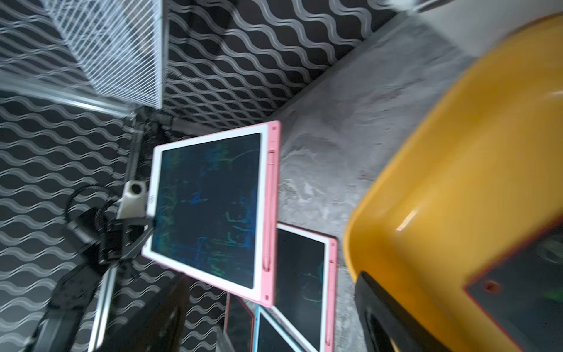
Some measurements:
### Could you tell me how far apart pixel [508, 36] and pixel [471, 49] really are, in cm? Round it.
about 3 cm

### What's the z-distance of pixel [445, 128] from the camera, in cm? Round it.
about 18 cm

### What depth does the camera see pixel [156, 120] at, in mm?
about 661 mm

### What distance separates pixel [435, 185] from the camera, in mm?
about 212 mm

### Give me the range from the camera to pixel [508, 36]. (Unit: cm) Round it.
about 17 cm

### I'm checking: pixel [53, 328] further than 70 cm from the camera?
no

